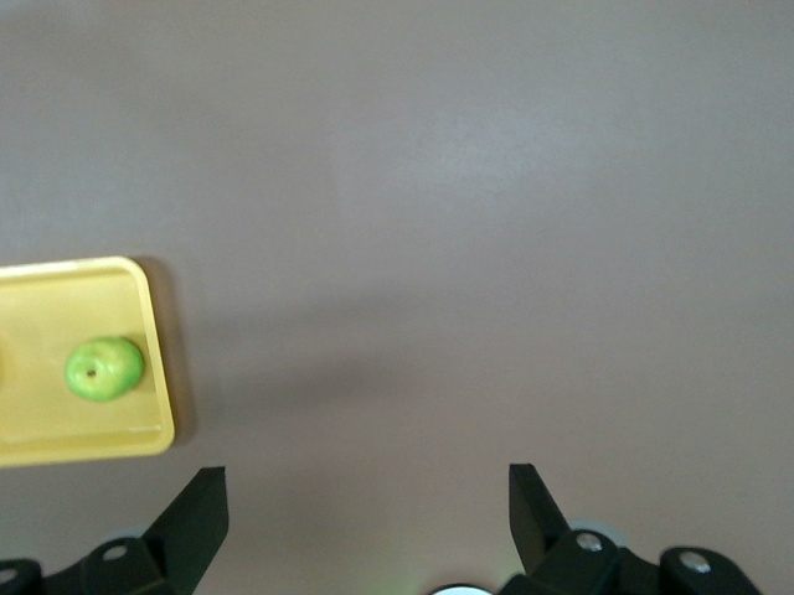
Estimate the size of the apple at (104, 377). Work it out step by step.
Real size ≈ 7.7 cm
Endpoints: (104, 337), (104, 401)
Apparent size = 401 − 337 = 64 px
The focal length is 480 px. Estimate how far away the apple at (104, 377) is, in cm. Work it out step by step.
Depth = focal length × real size ÷ apparent size = 480 × 7.7 ÷ 64 = 57.8 cm
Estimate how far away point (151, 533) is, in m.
0.12
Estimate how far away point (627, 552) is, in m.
0.11
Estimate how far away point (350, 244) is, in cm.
60.6
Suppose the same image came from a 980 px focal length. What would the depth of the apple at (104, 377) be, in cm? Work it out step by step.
Depth = focal length × real size ÷ apparent size = 980 × 7.7 ÷ 64 = 117.9 cm
